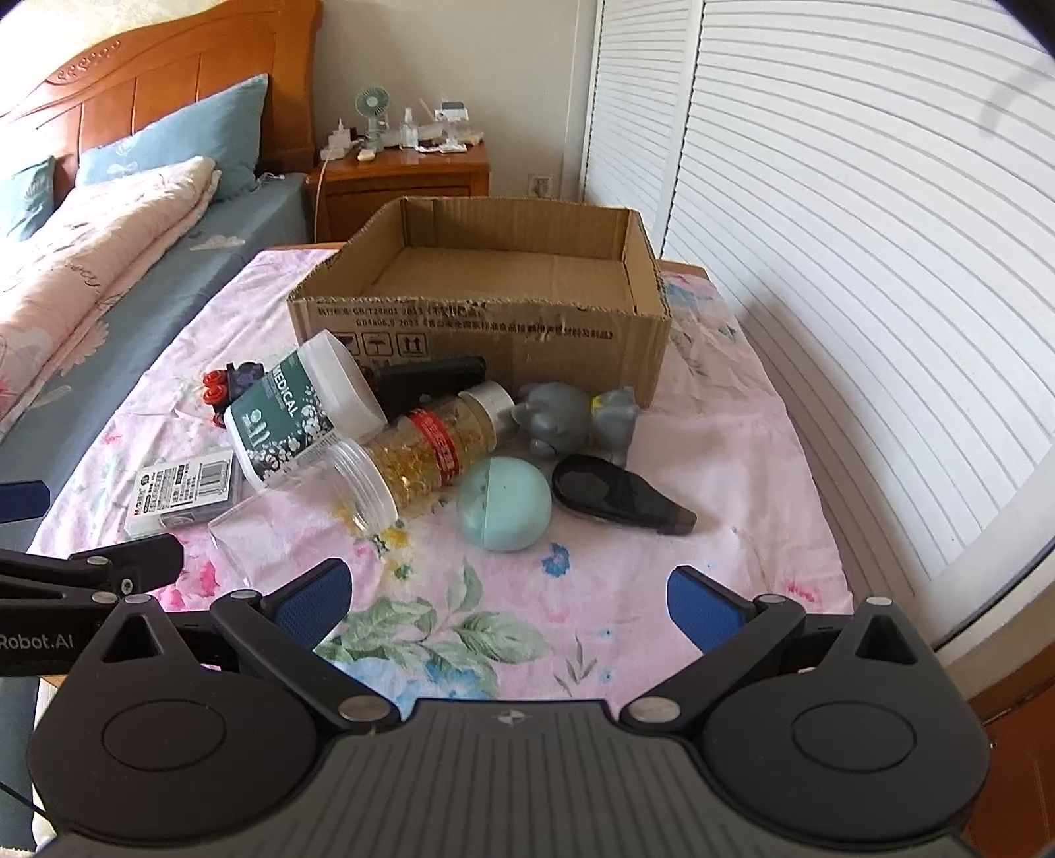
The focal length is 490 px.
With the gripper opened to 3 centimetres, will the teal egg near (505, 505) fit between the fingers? No.
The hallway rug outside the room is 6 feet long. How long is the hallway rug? 6 feet
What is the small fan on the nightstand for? blowing cool air
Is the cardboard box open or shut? open
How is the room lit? bright daylight
